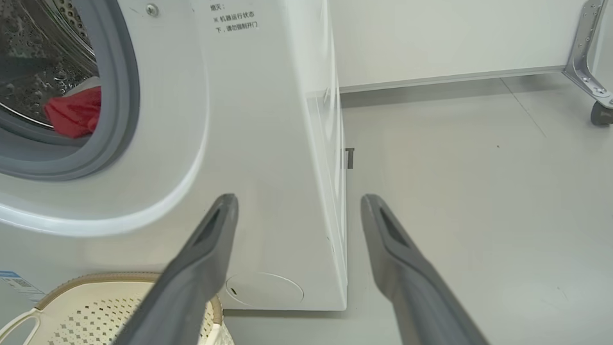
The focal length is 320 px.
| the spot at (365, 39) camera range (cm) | 73.1 |
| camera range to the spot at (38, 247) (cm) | 37.1 |
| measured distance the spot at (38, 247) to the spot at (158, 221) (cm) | 19.9 |
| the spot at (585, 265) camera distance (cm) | 44.8 |
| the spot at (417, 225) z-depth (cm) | 54.0 |
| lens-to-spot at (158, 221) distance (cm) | 31.6 |
